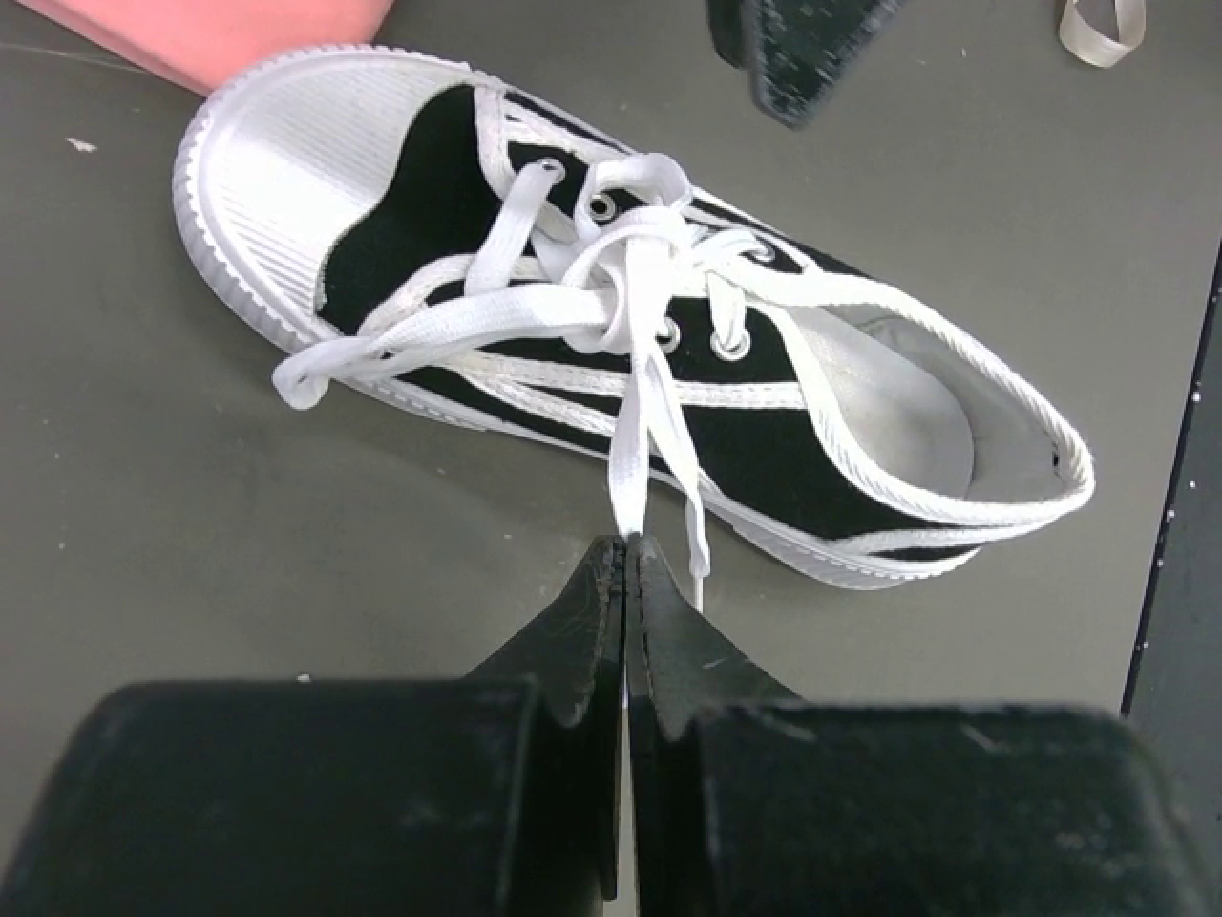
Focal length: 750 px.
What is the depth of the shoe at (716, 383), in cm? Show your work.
Physical size ≈ 22.6 cm
Edges: (182, 149), (1040, 525)
Size in pixels = √((1040 - 182)² + (525 - 149)²) = 937 px
Depth = focal length · physical size / size in pixels = 750 · 22.6 / 937 = 18.1 cm
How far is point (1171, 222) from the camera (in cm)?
32.3
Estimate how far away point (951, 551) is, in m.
0.204
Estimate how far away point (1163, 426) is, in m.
0.313
